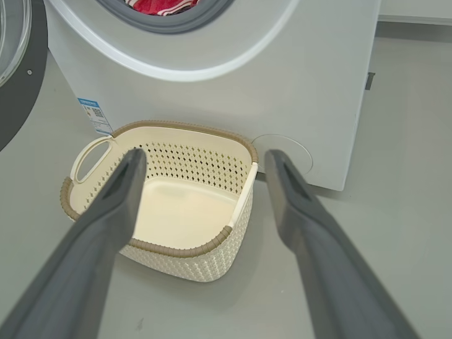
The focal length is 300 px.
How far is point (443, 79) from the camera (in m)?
0.681
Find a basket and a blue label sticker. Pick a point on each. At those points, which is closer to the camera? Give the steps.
Basket: pixel (194, 212), depth ≈ 54.8 cm
Blue label sticker: pixel (90, 105), depth ≈ 66.4 cm
Compare the depths: 54.8 < 66.4
Closer to the camera: basket
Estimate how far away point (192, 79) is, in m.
0.483
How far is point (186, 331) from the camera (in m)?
0.406
